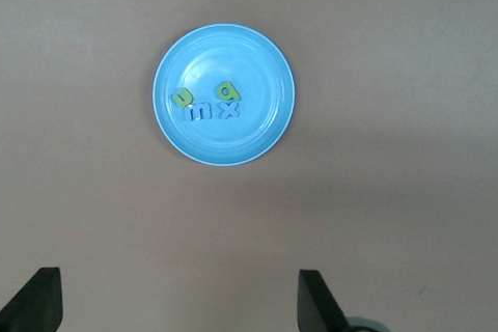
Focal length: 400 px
the blue plate camera depth	0.582 m
the blue plate est. width	0.199 m
